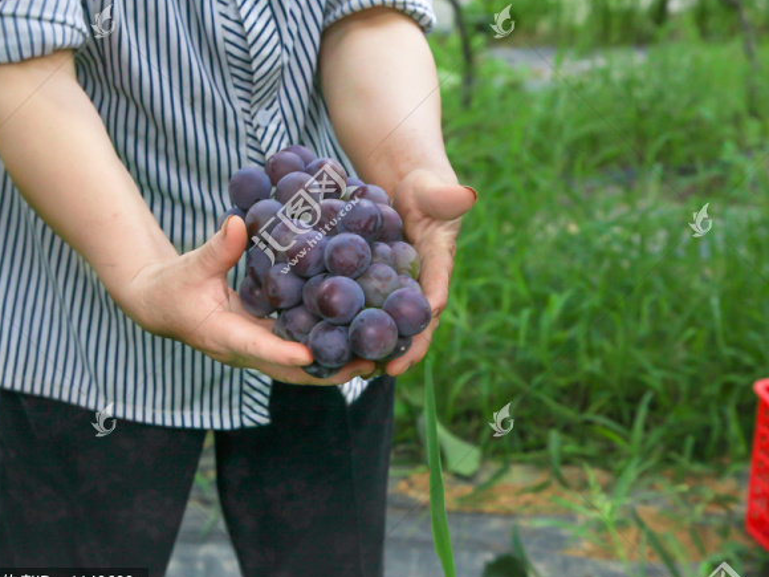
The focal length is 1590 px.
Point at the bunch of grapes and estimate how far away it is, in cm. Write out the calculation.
Pixel: (328, 261)
Edge pixels: (267, 161), (389, 360)
Size in the image = √((389 − 267)² + (360 − 161)²) = 233 px
Real size ≈ 17.0 cm
Distance = focal length × real size / size in the image = 1590 × 17.0 / 233 = 116.0 cm
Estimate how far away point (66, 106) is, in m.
1.198
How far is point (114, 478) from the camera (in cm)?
129.7
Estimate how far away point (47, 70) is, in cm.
120.5
